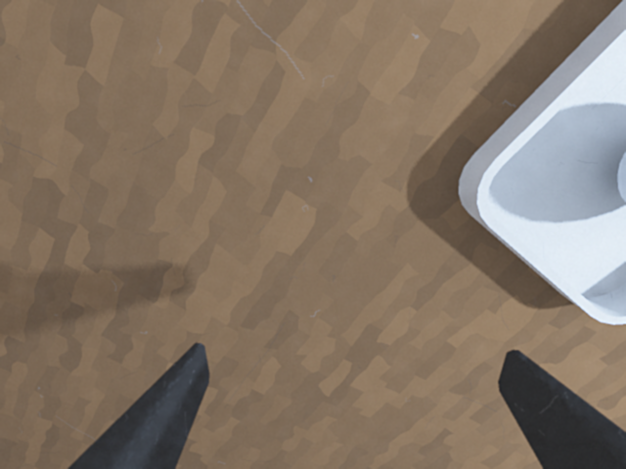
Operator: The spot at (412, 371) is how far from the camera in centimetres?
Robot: 24.4
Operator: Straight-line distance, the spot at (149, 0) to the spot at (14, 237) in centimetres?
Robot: 19.5
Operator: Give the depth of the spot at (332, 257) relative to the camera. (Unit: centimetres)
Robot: 21.1
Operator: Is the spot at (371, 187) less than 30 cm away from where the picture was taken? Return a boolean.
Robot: True
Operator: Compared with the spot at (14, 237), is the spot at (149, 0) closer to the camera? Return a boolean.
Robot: True
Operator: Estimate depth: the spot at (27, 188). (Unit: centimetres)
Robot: 20.5
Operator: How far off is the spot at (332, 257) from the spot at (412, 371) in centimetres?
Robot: 12.4
